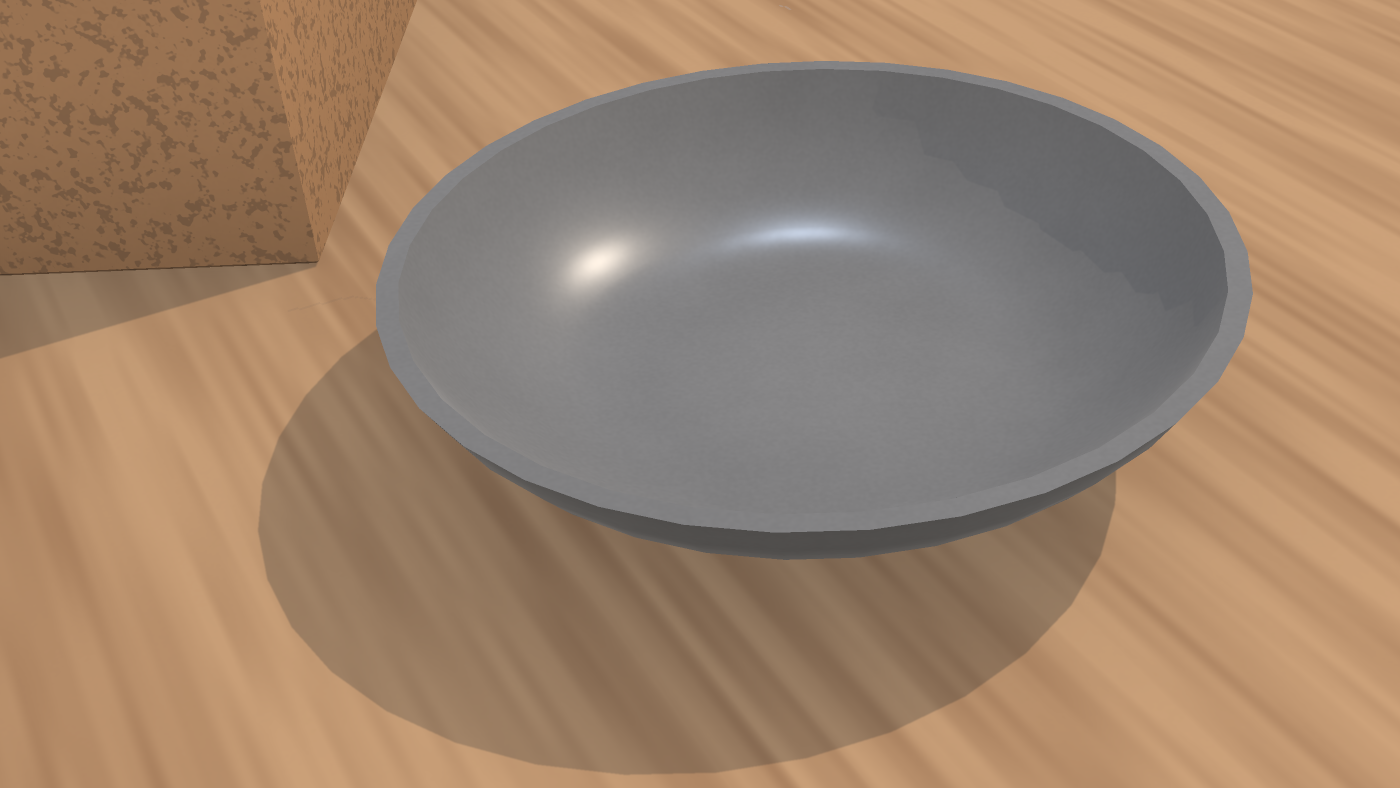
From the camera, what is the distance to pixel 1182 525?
21.2cm

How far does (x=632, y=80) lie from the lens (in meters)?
0.325

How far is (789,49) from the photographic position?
33.2 centimetres

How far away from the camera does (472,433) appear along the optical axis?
0.637 feet

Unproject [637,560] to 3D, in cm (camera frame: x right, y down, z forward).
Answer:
(-0.8, 2.1, 21.2)

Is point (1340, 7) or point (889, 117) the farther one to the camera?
point (1340, 7)

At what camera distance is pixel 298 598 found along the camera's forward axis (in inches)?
8.27

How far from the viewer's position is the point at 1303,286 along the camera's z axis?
9.99 inches

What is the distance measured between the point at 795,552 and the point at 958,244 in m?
0.088

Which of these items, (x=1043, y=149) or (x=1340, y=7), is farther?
(x=1340, y=7)

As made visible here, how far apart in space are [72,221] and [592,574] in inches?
4.69

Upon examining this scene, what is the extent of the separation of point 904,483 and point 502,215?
7.6 centimetres

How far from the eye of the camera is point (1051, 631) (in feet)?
0.649

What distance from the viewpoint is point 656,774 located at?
0.603 ft

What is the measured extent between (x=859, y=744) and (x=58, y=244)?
0.165 meters

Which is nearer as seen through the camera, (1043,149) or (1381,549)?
(1381,549)

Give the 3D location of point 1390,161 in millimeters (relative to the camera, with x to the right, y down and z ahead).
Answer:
(118, -40, 283)

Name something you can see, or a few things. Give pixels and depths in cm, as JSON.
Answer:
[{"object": "bowl", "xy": [813, 305], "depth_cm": 25.0}]
